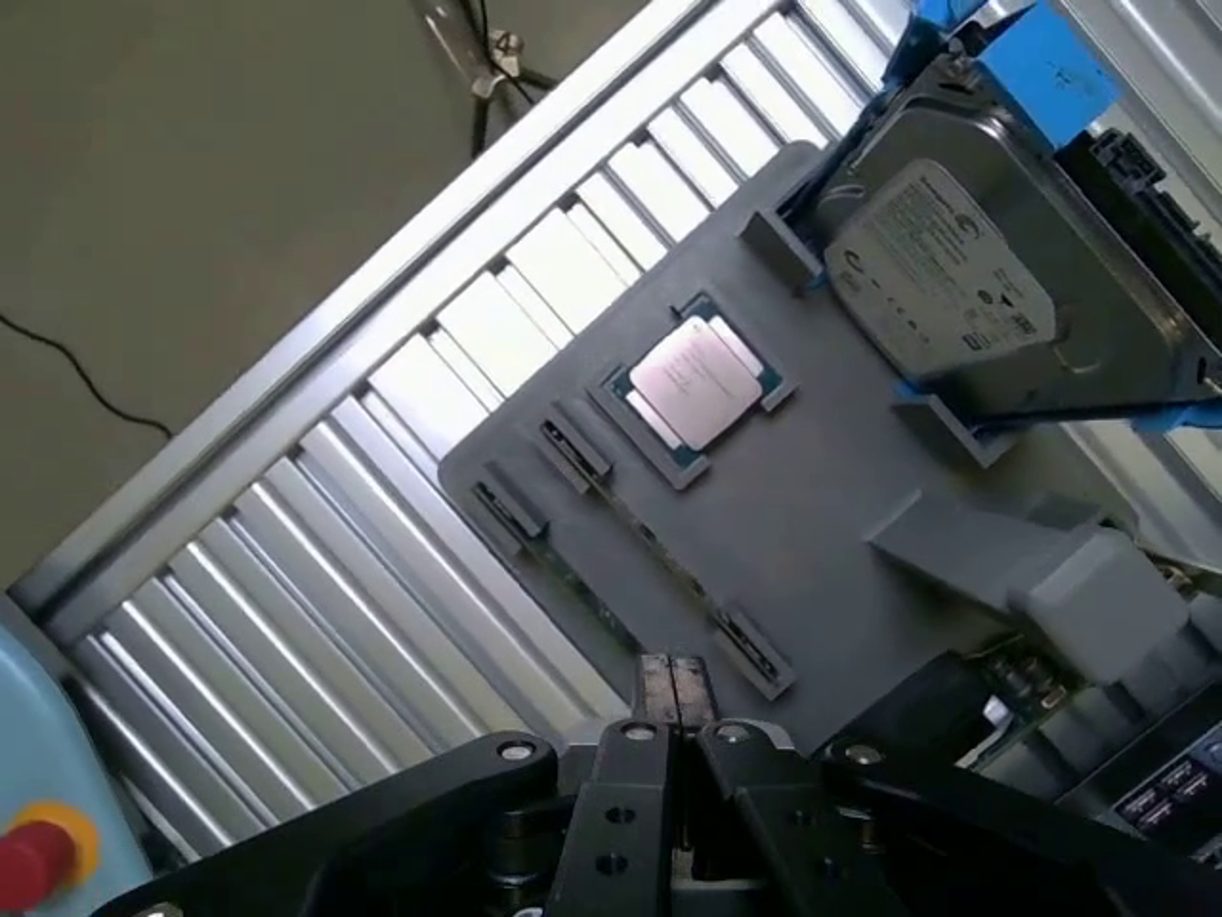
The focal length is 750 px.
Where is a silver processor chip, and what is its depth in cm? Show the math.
Pixel: (697, 381)
Edges: (651, 425), (741, 342)
Size in the image = sqrt((741 - 651)**2 + (425 - 342)**2) = 122 px
Actual size ~ 4.8 cm
Distance from the camera = focal length * actual size / size in the image = 750 * 4.8 / 122 = 29.5 cm
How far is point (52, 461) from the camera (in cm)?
122.6
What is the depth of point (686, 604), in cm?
31.4
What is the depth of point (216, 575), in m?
0.331
